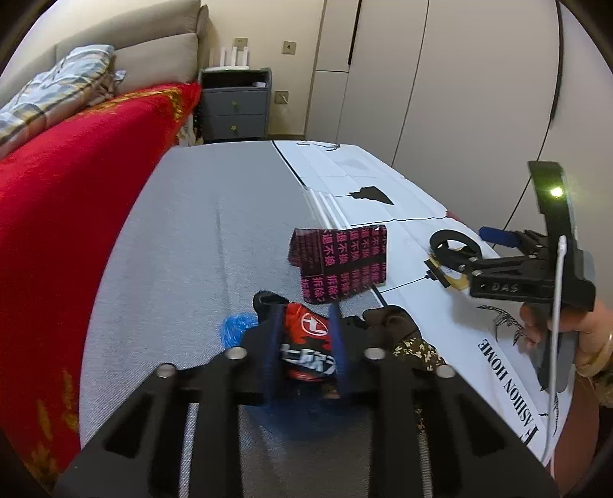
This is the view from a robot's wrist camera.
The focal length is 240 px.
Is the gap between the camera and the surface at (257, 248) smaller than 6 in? No
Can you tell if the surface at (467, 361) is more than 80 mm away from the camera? Yes
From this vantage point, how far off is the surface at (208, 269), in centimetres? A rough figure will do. 19 cm.
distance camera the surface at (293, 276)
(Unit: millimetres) Roughly 198 mm.
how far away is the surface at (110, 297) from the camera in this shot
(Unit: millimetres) Approximately 136 mm.
